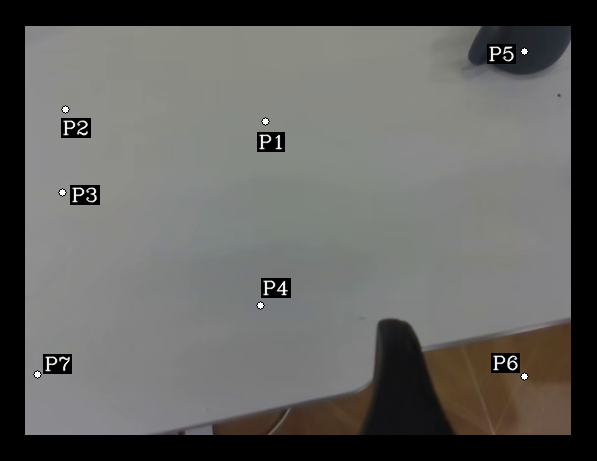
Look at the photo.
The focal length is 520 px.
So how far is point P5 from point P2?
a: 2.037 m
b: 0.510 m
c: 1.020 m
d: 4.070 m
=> b
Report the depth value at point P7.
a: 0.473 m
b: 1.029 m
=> a
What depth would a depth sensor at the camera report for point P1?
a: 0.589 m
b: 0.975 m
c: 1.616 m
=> a
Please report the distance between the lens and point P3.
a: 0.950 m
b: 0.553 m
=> b
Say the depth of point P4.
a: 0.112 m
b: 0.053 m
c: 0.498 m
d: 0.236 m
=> c
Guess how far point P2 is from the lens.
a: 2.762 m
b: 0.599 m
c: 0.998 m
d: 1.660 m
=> b
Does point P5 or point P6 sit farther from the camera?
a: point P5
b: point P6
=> b
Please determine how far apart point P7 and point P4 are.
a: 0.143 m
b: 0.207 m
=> b
